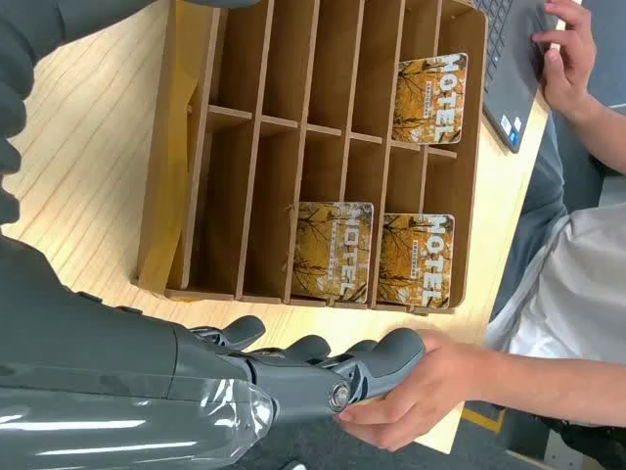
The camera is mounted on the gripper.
From the look of it, the surface at (x=618, y=319) is 64.6cm from the camera.
Measured from the camera, the farther of the surface at (x=506, y=372) and the surface at (x=477, y=258) is the surface at (x=477, y=258).
Along the camera's viewing axis, the surface at (x=570, y=317) is 70.7cm out.
Comparing how far the surface at (x=575, y=343) and the surface at (x=486, y=377) are from the camera, the farther is the surface at (x=575, y=343).
The 3D distance between the surface at (x=477, y=258) and the surface at (x=575, y=343) comes to 28.4cm.
Between the surface at (x=570, y=317) and the surface at (x=486, y=377), the distance is 36.6cm.
